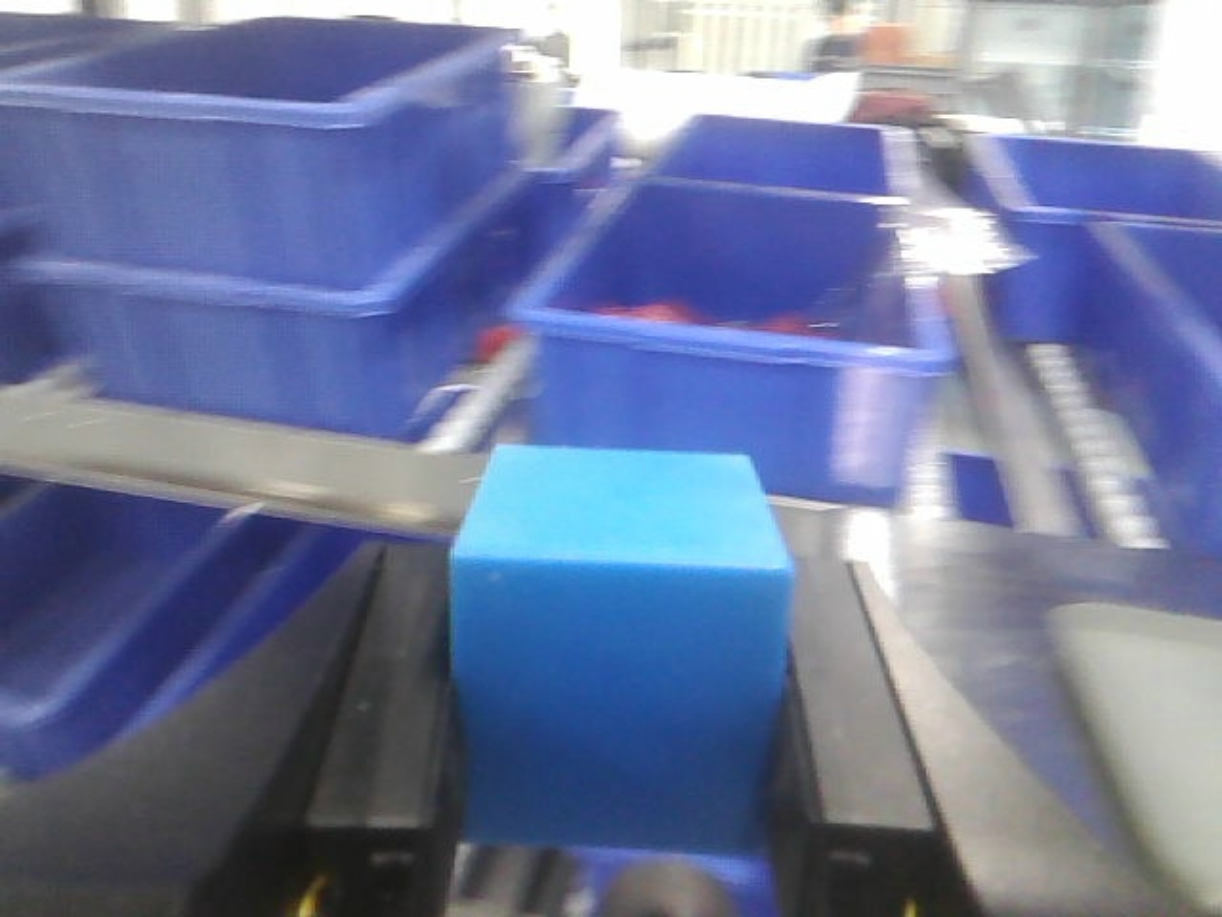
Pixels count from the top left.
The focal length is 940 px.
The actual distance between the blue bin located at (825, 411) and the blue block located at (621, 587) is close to 67.1 cm.
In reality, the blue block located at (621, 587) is 3.4 cm wide.
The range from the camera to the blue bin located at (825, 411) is 73.8 cm.
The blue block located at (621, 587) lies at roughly 9.2 cm from the camera.
